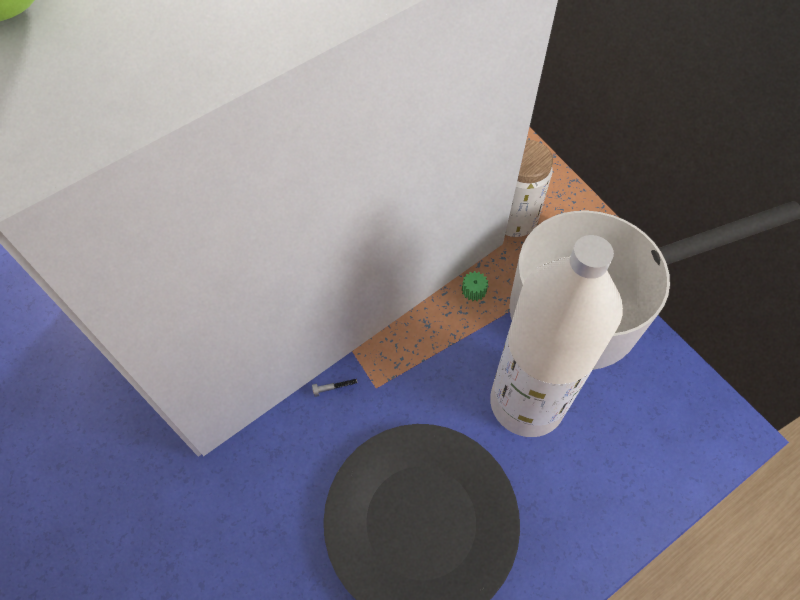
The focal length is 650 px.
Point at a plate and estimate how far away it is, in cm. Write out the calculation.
Position in the image: (421, 518)
Endpoints: (324, 512), (518, 512)
Span in the image = 518 - 324 = 194 px
Actual span ≈ 20.4 cm
Depth = focal length * actual span / span in the image = 650 * 20.4 / 194 = 68.4 cm
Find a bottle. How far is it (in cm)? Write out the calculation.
Position in the image: (556, 338)
Endpoints: (515, 310), (598, 359)
Span in the image = sqrt((598 - 515)^2 + (359 - 310)^2) = 96 px
Actual span ≈ 8.4 cm
Depth = focal length * actual span / span in the image = 650 * 8.4 / 96 = 56.9 cm
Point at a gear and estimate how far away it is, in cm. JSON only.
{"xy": [474, 286], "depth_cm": 82.1}
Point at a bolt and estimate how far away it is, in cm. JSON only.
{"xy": [331, 386], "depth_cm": 76.7}
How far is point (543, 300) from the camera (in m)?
0.54
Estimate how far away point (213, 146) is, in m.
0.42
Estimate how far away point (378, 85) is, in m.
0.49
